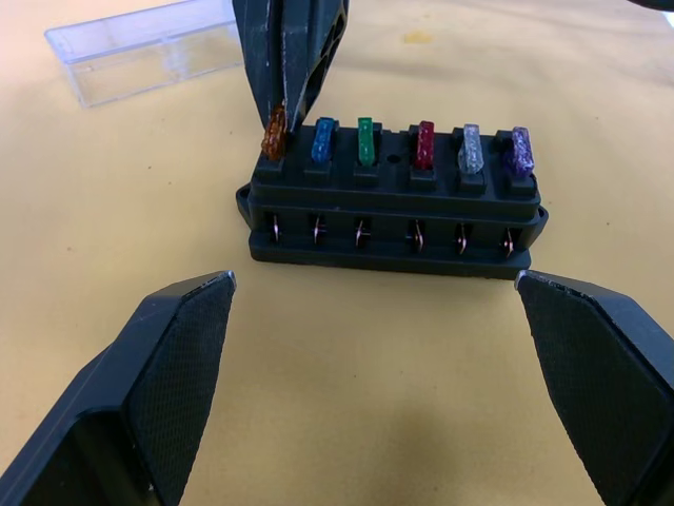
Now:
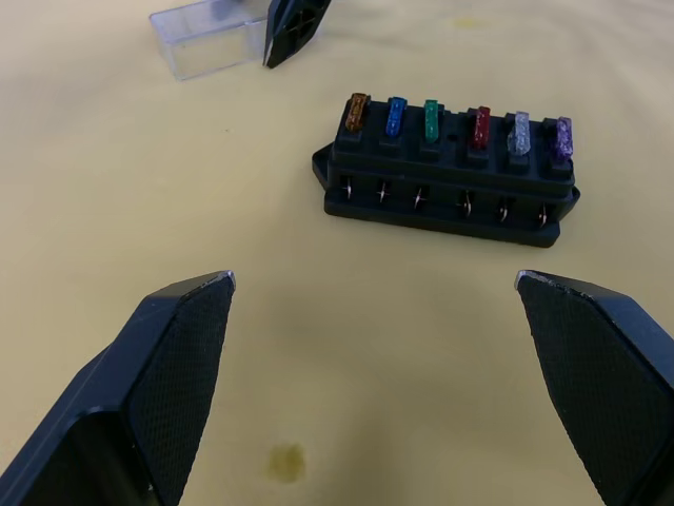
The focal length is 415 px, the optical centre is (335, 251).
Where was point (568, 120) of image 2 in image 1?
[524, 130]
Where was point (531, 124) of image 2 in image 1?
[482, 138]
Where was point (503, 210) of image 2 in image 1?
[462, 239]
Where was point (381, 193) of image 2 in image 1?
[315, 230]
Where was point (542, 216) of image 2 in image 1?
[508, 243]
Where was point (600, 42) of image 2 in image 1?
[542, 53]
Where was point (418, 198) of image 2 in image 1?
[359, 233]
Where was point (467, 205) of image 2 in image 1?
[418, 236]
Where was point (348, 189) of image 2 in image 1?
[274, 228]
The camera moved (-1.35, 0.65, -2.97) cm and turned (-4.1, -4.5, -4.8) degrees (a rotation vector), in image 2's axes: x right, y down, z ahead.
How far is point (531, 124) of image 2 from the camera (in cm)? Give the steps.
In image 1: (482, 138)
Lens distortion: small
Corrected for the turn = (482, 138) rotated by (4.1, 4.5, 4.8) degrees = (534, 116)
Disparity in y = 116 − 124 = -8 px, too small to triangulate
Depth ≈ 16.4 cm
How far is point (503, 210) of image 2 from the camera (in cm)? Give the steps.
In image 1: (462, 239)
Lens distortion: small
Corrected for the turn = (462, 239) rotated by (4.1, 4.5, 4.8) degrees = (501, 221)
Disparity in y = 221 − 210 = 11 px
Pixels from centre = 221 − 251 = -30 px
Depth = (focal length × move down − pixels from centre × move ahead) ÷ disparity = (415 × 0.65 − (-30) × (-2.97)) ÷ 11 = (269.75 − 89.1) ÷ 11 = 180.65 ÷ 11 = 16.4 cm
